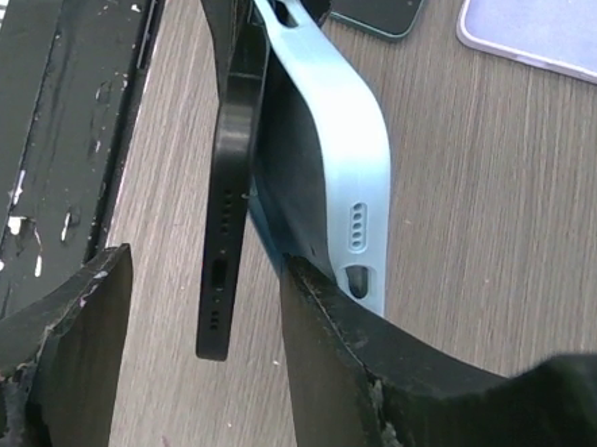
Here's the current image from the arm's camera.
What lateral offset do the fingertips have to make up to be aligned with the phone case at column 563, row 15?
=> Right 241 mm.
Measured only along the gripper's pointing direction, how far away from the fingertips is the phone case at column 563, row 15?
=> ~268 mm.
